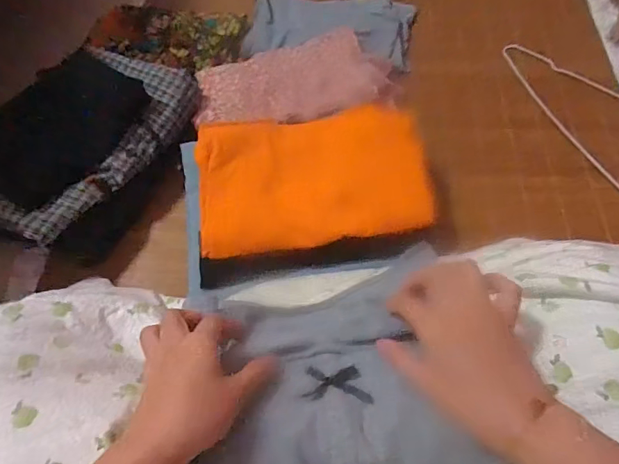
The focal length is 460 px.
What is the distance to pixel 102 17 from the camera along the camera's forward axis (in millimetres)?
916

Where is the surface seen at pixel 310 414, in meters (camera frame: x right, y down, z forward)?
(0.000, 0.140, 0.353)

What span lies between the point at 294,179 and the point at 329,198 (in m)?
0.05

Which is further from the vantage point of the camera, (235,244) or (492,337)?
(235,244)

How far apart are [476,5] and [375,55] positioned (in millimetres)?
297

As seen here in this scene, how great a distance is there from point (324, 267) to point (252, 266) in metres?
0.09

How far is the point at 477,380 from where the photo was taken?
30.3cm

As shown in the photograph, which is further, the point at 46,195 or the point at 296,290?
the point at 46,195

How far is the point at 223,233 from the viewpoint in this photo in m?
0.57

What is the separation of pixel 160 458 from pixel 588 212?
0.63m

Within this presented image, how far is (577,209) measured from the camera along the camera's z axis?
65.3 centimetres

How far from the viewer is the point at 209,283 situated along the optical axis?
578 millimetres

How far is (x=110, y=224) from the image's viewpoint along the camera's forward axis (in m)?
0.63

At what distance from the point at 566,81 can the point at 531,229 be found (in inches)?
11.54

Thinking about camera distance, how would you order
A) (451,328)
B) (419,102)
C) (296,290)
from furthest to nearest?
(419,102)
(296,290)
(451,328)

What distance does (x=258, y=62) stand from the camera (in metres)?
0.75

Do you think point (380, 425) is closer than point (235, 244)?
Yes

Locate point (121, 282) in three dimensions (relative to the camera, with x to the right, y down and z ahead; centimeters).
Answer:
(-26.2, 7.0, 64.0)

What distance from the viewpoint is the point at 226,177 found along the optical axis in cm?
57.7

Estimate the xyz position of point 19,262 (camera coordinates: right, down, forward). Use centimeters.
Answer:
(-40.6, 4.2, 64.2)

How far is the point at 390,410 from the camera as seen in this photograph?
0.36 m

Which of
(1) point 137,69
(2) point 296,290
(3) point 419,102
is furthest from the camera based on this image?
(3) point 419,102

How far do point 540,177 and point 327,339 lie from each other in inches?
17.97
